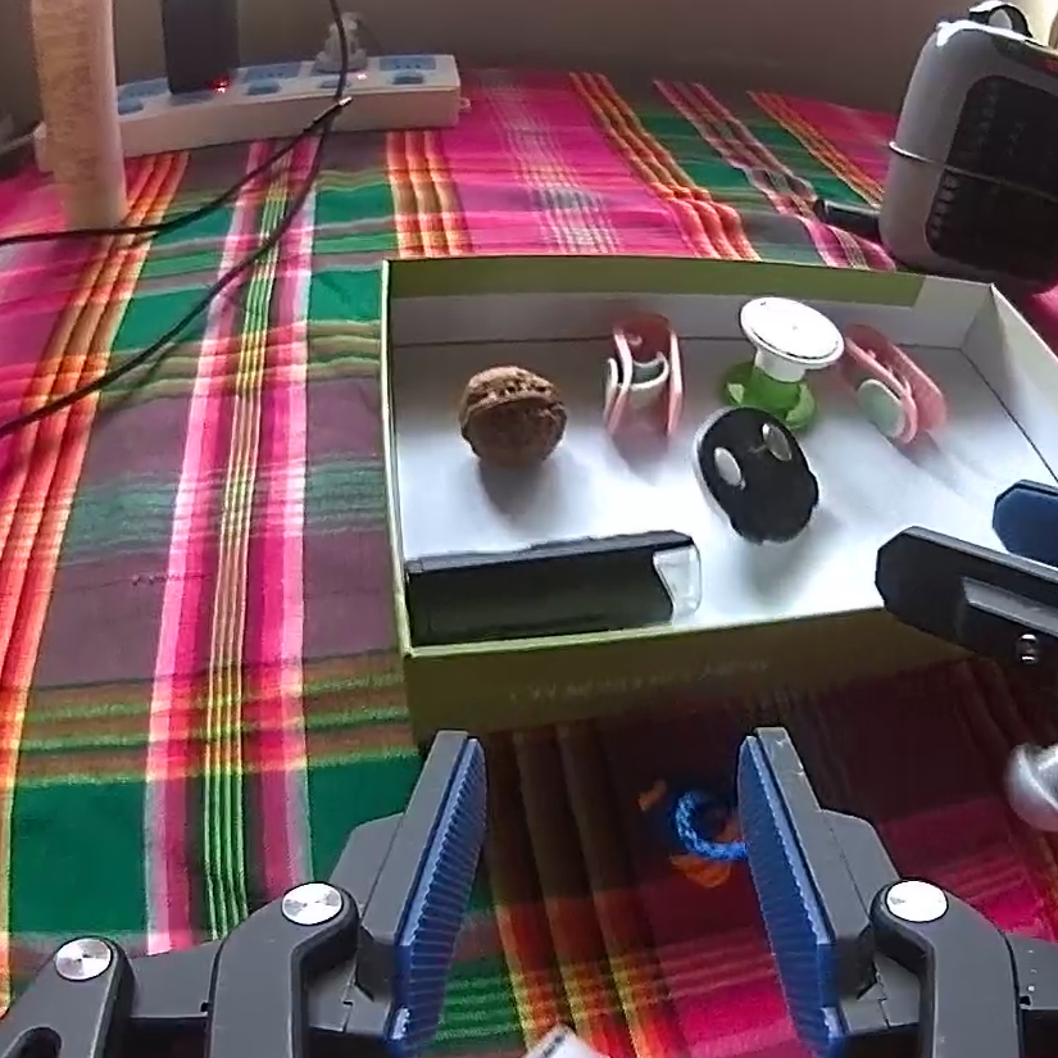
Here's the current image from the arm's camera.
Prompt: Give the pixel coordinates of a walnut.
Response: (512,413)

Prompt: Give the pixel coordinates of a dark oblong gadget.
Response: (548,584)

